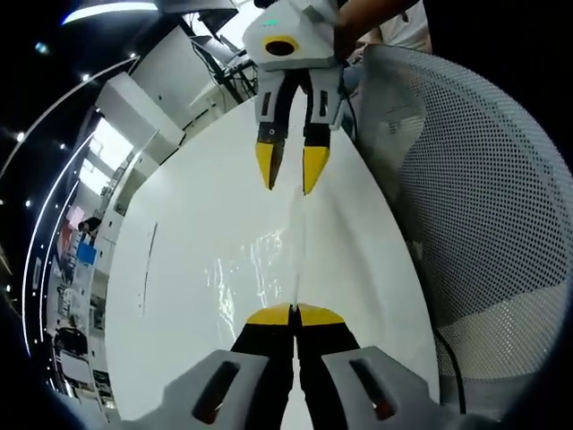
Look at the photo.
**Question:** The spot at (273, 318) vs the spot at (346, 195), which is nearer the lens?
**Answer:** the spot at (273, 318)

**Question:** what is distance of the spot at (367, 197) to the camera
(Unit: cm) A rough figure will do. Write numbers in words.
**Answer:** twenty-four centimetres

**Question:** Guess how far the spot at (376, 162) is from the lens. (Unit: cm) A rough figure will do. Write numbers in words.
**Answer:** twenty-six centimetres

